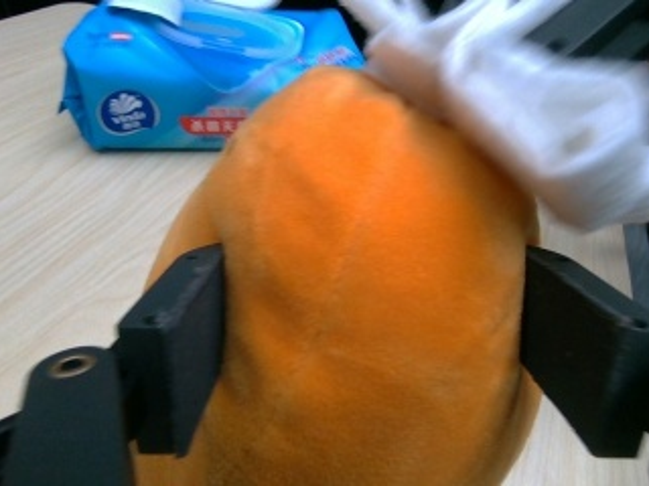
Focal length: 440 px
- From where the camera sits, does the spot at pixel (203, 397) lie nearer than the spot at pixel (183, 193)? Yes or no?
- yes
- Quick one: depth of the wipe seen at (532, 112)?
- about 76mm
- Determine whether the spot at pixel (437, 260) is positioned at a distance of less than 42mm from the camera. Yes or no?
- no
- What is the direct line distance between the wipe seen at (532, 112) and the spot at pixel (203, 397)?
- about 76mm
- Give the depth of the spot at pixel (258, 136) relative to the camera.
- about 87mm
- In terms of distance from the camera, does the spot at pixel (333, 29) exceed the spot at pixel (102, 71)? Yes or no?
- yes
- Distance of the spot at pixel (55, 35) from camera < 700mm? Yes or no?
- yes
